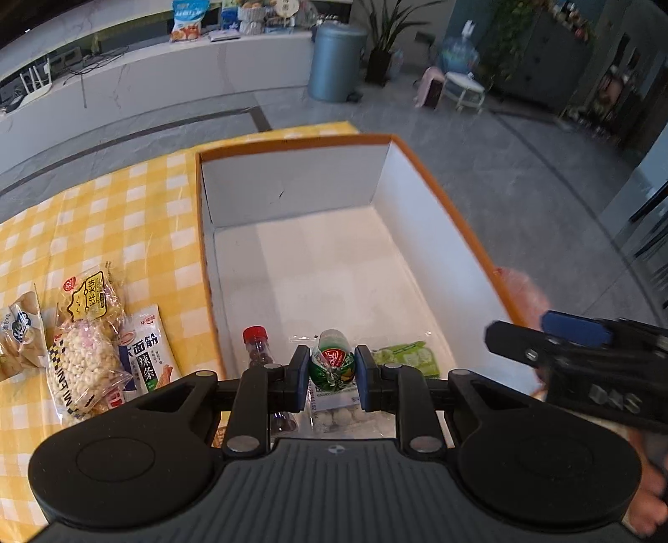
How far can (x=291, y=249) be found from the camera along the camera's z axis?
1.114 feet

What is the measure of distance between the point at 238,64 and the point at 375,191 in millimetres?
1333

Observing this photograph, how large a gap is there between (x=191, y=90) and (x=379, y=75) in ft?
3.497

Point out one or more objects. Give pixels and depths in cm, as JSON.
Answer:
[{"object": "green tube snack", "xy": [334, 361], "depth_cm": 12.6}, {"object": "yellow-checked table", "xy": [125, 216], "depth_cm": 33.1}]

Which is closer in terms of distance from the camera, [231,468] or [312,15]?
[231,468]

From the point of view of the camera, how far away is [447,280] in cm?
29.1

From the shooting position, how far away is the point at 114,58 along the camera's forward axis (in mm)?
941

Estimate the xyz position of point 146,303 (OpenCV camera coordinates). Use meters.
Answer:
(-0.195, 0.025, 0.277)

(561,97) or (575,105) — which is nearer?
(561,97)

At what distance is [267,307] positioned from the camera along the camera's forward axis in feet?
0.976

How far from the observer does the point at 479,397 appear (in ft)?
0.255

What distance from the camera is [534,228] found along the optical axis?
3.635 feet

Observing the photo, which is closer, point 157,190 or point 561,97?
point 157,190

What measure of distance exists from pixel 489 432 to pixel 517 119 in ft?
8.393

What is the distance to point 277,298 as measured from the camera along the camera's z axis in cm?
30.5

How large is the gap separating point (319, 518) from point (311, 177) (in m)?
0.326

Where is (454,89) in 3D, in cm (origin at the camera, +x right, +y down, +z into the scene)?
(73.7, -118.4, 158.2)

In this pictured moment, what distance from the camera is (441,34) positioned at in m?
1.598
